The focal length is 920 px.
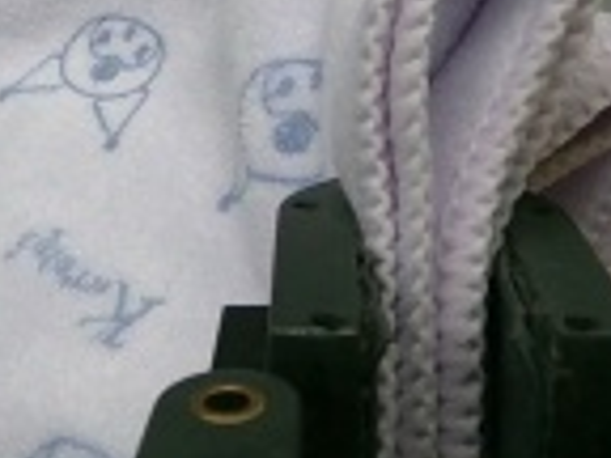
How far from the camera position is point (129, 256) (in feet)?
0.39

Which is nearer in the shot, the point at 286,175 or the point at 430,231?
the point at 430,231

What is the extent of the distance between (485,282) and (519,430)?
0.02m

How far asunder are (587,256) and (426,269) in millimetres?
16

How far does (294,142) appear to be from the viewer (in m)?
0.12

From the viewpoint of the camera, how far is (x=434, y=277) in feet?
0.30

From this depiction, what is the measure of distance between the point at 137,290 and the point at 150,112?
0.04 metres

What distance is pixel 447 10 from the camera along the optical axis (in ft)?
0.31

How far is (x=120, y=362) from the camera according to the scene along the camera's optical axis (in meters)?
0.10

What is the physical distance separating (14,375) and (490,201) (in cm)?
5.9

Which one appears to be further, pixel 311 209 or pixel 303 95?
pixel 303 95

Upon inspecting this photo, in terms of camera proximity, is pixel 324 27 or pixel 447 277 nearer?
pixel 447 277

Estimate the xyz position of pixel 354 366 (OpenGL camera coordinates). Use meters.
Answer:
(0.004, -0.011, -0.076)

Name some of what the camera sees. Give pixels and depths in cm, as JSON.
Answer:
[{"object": "towel", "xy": [456, 116], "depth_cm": 9.5}]

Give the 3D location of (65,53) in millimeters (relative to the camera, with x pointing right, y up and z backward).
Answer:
(-40, 29, -153)

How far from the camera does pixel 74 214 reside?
4.98 inches

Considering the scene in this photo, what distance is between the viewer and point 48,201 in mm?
130

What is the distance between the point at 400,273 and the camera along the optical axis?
92 millimetres
